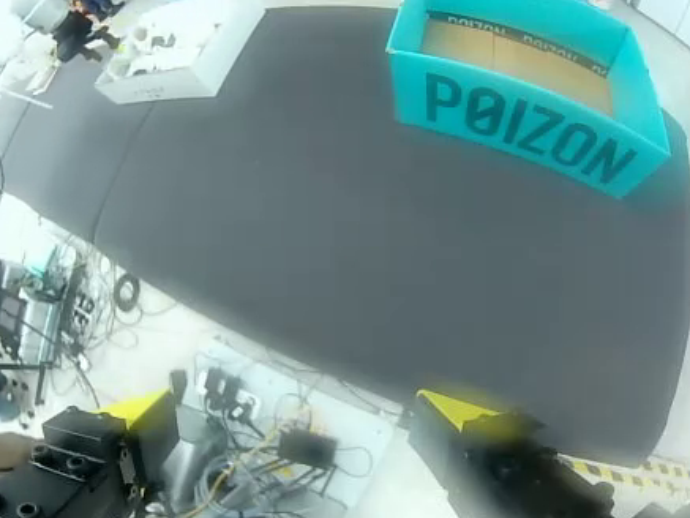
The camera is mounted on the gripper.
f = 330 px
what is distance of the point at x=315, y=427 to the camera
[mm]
1037 millimetres
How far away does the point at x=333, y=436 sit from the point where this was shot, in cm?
102.1 centimetres
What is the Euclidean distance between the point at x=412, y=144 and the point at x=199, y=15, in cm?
60.8 centimetres
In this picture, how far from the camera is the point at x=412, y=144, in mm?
487 millimetres
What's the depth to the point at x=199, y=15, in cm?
58.6 centimetres
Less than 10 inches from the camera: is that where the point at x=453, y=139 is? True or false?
False
